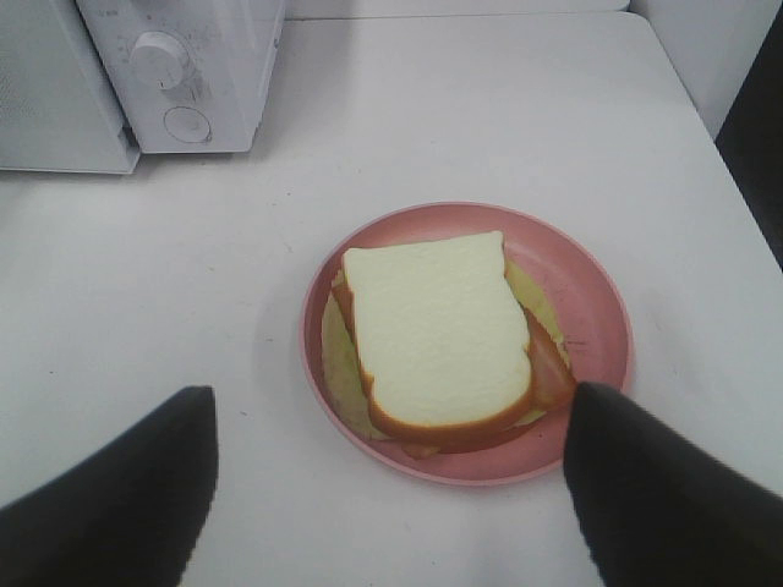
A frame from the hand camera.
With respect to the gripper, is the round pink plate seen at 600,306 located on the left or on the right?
right
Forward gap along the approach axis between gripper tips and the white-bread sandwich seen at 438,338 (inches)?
8.2 in
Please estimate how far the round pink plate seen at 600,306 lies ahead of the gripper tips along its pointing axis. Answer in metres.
0.259 m
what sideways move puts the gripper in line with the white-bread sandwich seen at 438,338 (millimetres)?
31 mm right
